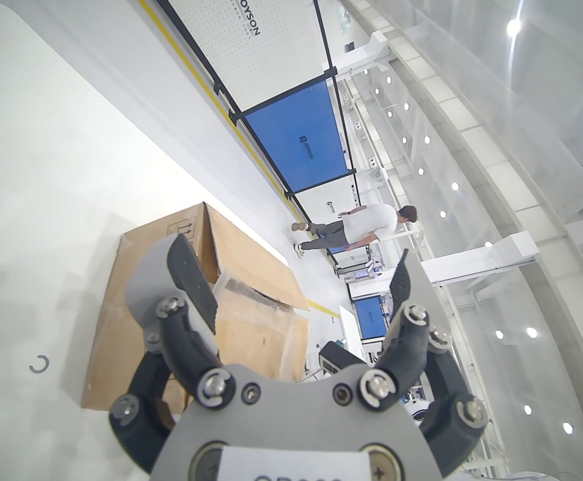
Of point x=242, y=70 and point x=194, y=38, which has the smaller depth?
Point x=194, y=38.

I'm checking: point x=240, y=6 further than 2.3 ft from the camera?
Yes.

which one closer to camera, point x=384, y=141 or point x=111, y=53?
Point x=111, y=53.

distance from camera to point x=472, y=331? No need to be exact.
17 ft.

How far away from the viewer does point x=232, y=94 sit? No need to be exact.
7 ft.

